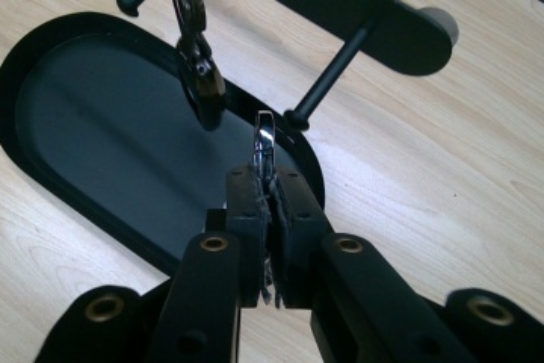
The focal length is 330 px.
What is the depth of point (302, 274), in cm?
8.0
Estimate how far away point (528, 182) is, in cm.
28.6
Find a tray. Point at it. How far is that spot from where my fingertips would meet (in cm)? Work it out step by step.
Where the fingertips would meet: at (261, 200), depth ≈ 11.2 cm
Tray: at (88, 127), depth ≈ 29.4 cm
Forward = object depth − fingertip depth = 29.4 − 11.2 = 18.2 cm
Right of the fingertips ≈ -14.0 cm
Down from the fingertips ≈ -5.4 cm
Total distance = √(forward² + right² + down²) = √(18.2² + (-14.0)² + (-5.4)²) = 23.6 cm
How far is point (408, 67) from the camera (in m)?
0.104
